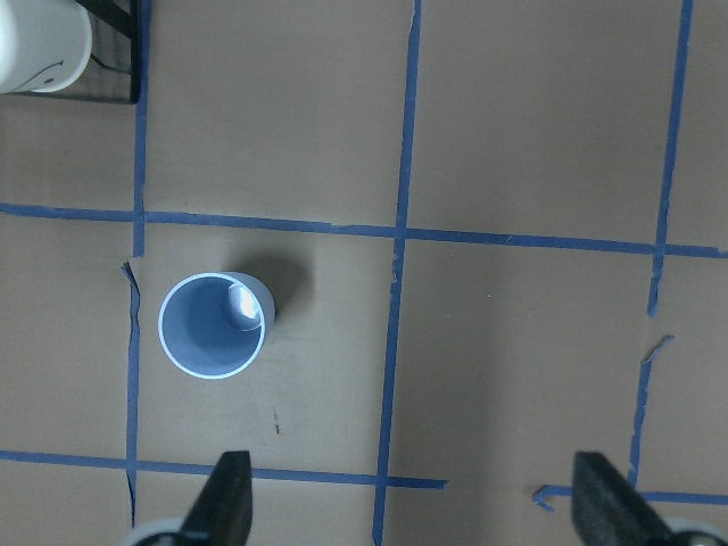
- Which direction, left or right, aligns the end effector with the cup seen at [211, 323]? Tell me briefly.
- Should be left.
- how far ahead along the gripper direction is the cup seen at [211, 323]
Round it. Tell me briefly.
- About 29 cm.
